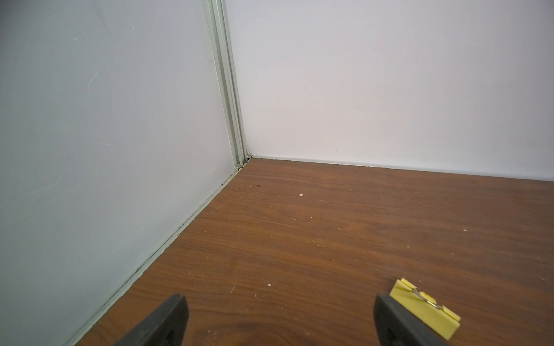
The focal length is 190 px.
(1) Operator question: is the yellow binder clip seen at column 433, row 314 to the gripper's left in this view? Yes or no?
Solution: No
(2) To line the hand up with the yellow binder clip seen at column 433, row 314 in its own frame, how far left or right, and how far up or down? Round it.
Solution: 15 centimeters to the right, 9 centimeters down
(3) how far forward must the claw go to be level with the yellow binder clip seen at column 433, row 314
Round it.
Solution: 5 centimeters
